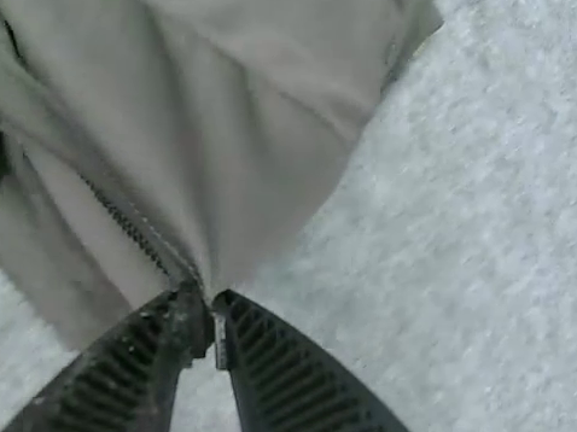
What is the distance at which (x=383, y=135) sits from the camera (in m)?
0.267

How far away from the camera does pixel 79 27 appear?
0.617ft

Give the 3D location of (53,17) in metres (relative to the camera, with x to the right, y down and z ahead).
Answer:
(-0.081, -0.069, 0.186)

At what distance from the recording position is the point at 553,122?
311mm

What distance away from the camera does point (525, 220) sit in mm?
315

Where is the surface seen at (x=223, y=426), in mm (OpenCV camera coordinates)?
(-30, 99, 255)

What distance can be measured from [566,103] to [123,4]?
0.788 feet

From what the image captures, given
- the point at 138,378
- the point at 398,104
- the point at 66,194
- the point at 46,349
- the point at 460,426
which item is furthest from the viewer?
the point at 460,426

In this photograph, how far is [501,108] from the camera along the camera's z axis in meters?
0.295

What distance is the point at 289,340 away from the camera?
0.363ft

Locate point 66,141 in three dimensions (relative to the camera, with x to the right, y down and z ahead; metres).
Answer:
(-0.076, -0.025, 0.184)

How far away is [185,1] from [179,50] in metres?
0.019

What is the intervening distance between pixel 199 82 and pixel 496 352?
229 mm

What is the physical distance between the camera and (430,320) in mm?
296

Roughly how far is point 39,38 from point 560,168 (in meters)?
0.275

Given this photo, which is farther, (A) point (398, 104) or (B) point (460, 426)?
(B) point (460, 426)

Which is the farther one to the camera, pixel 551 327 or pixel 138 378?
pixel 551 327

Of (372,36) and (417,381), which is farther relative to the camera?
(417,381)

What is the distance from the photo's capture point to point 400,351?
0.954ft

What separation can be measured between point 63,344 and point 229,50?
0.136 metres

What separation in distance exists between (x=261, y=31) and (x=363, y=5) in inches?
2.04

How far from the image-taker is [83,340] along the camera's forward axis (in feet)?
0.731

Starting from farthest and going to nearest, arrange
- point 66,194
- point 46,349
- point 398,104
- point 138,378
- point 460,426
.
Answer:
point 460,426 > point 398,104 > point 46,349 > point 66,194 > point 138,378
